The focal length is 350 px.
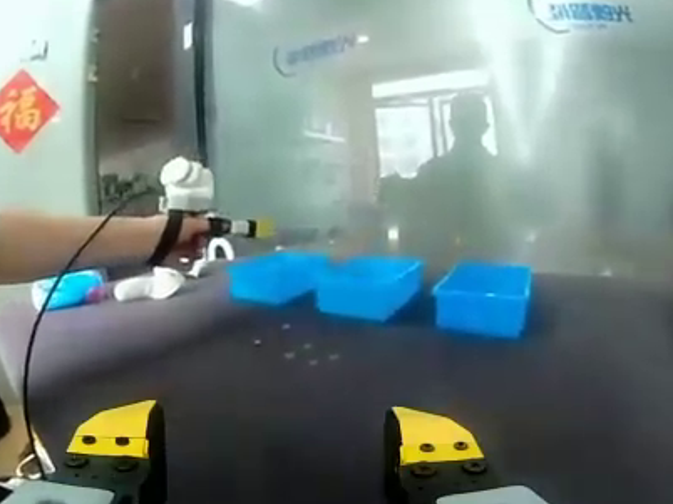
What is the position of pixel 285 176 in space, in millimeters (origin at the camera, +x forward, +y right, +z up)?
(877, -126, 190)

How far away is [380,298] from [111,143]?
1.586 metres

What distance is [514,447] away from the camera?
19.1cm

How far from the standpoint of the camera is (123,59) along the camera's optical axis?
1.248 metres

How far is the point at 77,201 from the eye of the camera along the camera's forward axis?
140.8cm

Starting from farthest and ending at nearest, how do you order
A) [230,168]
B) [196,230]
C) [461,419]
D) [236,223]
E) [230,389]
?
[230,168] → [236,223] → [196,230] → [230,389] → [461,419]

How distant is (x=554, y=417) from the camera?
0.698ft

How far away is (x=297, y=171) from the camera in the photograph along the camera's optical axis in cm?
85.6

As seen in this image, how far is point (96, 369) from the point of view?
30.0cm

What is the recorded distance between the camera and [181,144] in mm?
977

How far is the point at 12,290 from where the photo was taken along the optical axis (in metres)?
1.133

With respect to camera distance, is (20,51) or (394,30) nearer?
(394,30)

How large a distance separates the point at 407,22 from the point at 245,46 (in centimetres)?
47.4

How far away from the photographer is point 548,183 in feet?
1.925

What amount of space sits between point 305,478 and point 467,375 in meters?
0.181

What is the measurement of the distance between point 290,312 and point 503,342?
11.47 inches

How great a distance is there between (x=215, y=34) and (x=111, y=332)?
3.069 feet

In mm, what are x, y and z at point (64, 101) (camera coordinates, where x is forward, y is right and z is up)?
(1261, -1322, 762)

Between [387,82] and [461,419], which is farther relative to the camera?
[387,82]

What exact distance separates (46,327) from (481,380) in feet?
1.892

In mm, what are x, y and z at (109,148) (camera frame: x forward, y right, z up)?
(1415, -1085, 510)

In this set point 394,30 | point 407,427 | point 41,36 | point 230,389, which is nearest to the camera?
point 407,427

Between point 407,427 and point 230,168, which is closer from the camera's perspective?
point 407,427
